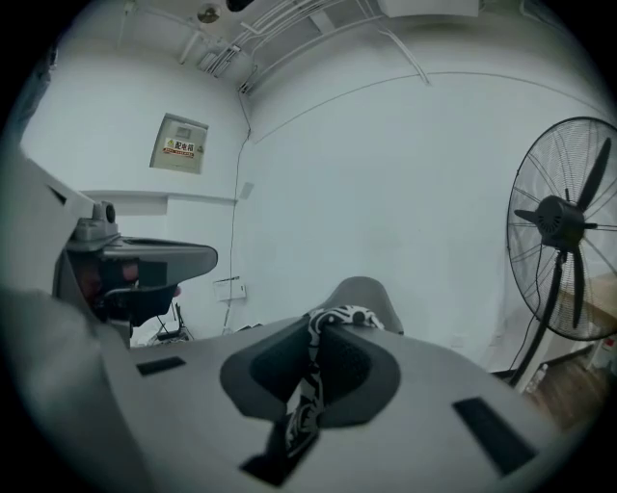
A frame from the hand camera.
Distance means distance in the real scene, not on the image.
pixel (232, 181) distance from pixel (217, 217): 41.5 cm
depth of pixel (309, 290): 109.0 cm
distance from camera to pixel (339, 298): 82.4 cm
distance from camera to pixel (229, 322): 129.0 cm
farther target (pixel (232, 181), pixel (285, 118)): pixel (232, 181)
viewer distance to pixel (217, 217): 128.0 cm
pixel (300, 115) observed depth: 107.5 cm
